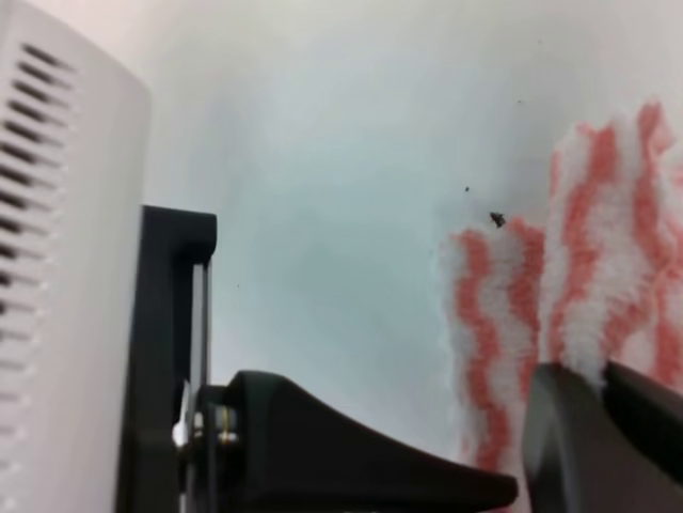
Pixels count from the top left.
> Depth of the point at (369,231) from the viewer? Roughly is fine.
Looks like 0.19 metres.
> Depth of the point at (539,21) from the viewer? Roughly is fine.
Looks like 0.17 metres.
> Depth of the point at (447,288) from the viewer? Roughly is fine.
Looks like 0.15 metres.
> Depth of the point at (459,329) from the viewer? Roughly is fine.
Looks like 0.15 metres.
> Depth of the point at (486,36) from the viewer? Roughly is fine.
Looks like 0.17 metres.
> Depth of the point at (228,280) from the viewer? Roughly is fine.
Looks like 0.21 metres.
